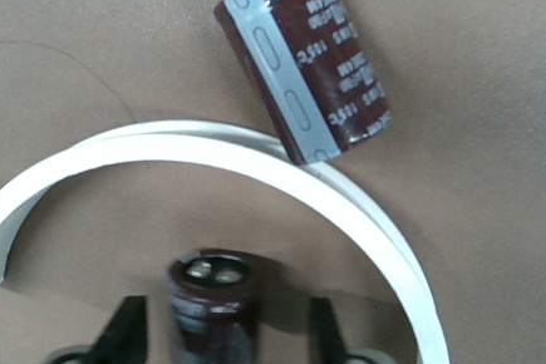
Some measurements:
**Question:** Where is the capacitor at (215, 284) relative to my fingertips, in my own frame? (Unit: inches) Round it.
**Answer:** left: 0 inches, up: 1 inch, back: 1 inch

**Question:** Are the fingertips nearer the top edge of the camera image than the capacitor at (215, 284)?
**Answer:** no

